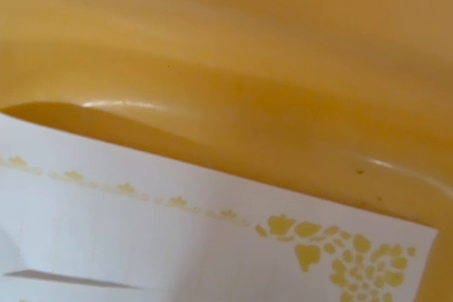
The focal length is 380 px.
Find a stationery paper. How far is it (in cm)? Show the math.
Position in the image: (101, 211)
Endpoints: (183, 297), (216, 171)
Apparent size = √((216 − 183)² + (297 − 171)²) = 130 px
Physical size ≈ 2.8 cm
Depth = focal length × physical size / apparent size = 380 × 2.8 / 130 = 8.2 cm
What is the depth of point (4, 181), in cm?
8.2
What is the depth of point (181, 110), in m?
0.08
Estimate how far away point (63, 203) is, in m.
0.08
